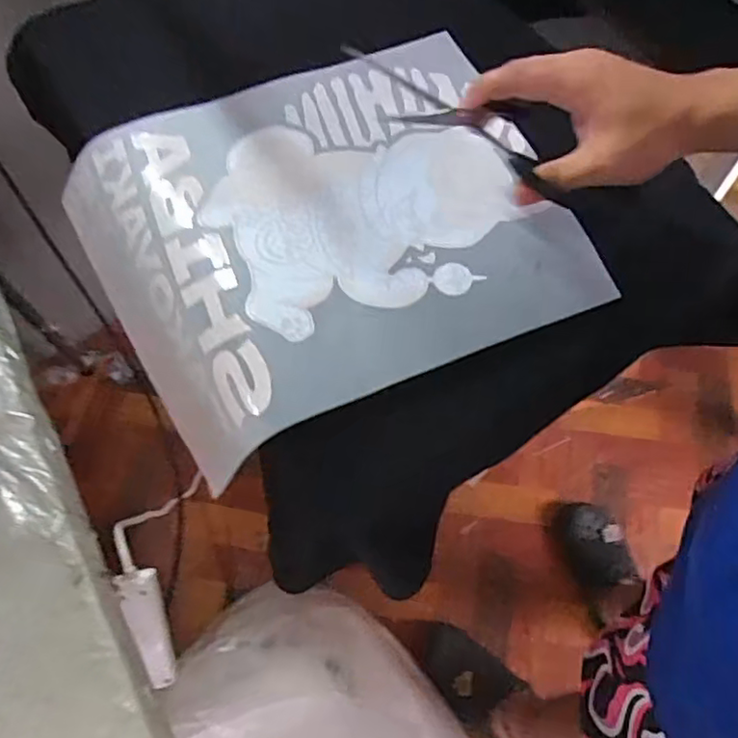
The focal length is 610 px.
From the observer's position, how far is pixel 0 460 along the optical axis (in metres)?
0.55

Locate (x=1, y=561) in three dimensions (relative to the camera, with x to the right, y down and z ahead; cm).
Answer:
(-30.0, 15.7, 51.4)

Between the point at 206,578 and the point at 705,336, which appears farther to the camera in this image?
the point at 206,578

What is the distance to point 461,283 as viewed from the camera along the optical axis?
0.45 m

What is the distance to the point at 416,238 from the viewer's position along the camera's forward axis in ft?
1.55

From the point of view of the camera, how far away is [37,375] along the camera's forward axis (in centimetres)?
142.9

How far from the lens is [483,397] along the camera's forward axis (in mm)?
506

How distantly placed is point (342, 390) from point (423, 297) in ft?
0.31

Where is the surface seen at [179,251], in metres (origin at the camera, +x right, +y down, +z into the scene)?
(-0.147, -0.091, 0.477)

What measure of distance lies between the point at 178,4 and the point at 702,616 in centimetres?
77.4

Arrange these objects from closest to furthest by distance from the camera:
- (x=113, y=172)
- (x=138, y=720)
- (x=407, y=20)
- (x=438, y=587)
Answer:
1. (x=138, y=720)
2. (x=113, y=172)
3. (x=407, y=20)
4. (x=438, y=587)

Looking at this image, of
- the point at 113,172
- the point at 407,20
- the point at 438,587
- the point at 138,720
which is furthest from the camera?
the point at 438,587

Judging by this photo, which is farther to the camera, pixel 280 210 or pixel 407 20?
pixel 407 20

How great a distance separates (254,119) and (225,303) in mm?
190

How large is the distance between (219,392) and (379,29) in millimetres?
521

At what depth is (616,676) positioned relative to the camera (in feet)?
1.96

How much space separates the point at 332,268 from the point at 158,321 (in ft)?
0.47

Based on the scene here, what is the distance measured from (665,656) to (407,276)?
0.37m

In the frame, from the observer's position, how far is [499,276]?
1.501 feet

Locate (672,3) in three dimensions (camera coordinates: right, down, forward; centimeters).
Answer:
(35.8, -43.3, 70.7)

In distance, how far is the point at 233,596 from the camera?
124.1 centimetres

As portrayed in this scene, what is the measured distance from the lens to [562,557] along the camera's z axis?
1.17m
